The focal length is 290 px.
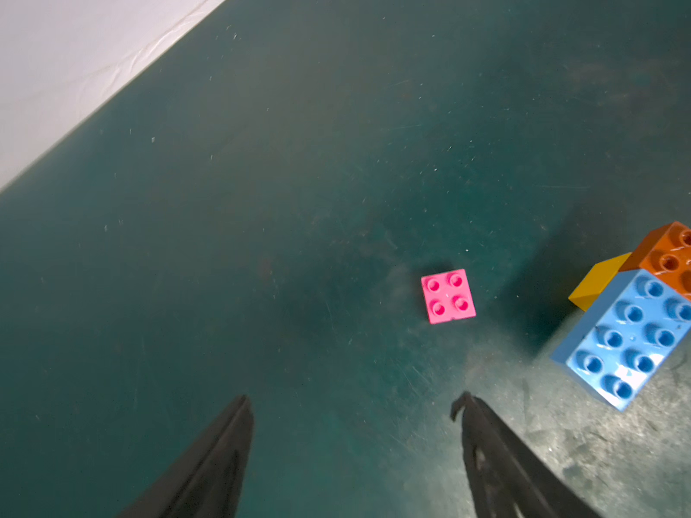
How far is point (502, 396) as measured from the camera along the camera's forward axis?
19.9 cm

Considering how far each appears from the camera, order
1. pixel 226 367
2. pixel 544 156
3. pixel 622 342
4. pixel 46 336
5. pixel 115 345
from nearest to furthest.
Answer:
pixel 622 342
pixel 544 156
pixel 226 367
pixel 115 345
pixel 46 336

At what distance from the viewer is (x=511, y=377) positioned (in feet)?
0.655

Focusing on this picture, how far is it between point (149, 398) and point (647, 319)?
355 millimetres

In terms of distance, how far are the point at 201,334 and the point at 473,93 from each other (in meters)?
0.313

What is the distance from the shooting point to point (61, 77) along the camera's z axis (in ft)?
1.091

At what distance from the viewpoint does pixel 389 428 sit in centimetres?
21.2

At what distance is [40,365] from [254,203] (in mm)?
261

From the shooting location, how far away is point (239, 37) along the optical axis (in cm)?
33.0

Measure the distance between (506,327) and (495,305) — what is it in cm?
1.6

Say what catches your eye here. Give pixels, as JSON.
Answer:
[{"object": "yellow brick", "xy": [597, 284]}]

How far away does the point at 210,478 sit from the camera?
73mm

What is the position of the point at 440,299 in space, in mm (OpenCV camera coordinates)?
(67, 27, 204)

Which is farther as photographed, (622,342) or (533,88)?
(533,88)

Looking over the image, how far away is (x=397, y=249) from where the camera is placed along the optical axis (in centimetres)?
23.7

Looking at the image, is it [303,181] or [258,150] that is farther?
[258,150]

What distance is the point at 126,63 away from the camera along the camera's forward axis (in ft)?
1.167

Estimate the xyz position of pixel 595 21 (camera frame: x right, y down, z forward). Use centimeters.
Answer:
(21.3, -18.9, 23.4)
